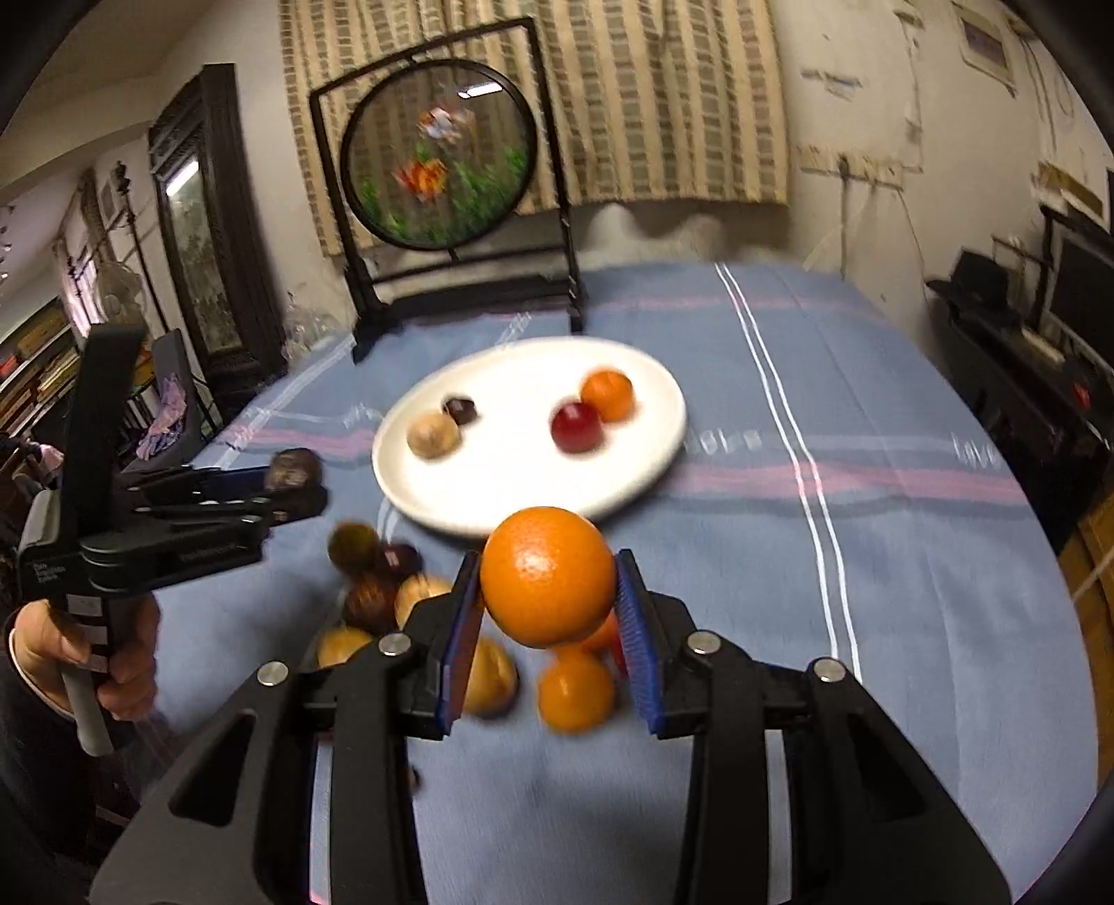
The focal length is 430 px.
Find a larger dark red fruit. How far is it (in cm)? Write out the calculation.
Pixel: (574, 425)
Edges: (551, 427), (602, 427)
Size in the image = 602 - 551 = 51 px
Physical size ~ 3.8 cm
Depth = focal length * physical size / size in the image = 430 * 3.8 / 51 = 32.0 cm
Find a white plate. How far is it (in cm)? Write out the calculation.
Pixel: (508, 466)
Edges: (372, 461), (684, 406)
Size in the image = sqrt((684 - 372)**2 + (461 - 406)**2) = 317 px
Physical size ~ 24.9 cm
Depth = focal length * physical size / size in the image = 430 * 24.9 / 317 = 33.8 cm
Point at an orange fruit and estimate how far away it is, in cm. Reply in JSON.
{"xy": [547, 567], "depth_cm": 9.9}
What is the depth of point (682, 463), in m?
0.307
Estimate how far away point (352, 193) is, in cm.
50.7
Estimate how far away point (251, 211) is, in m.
1.163
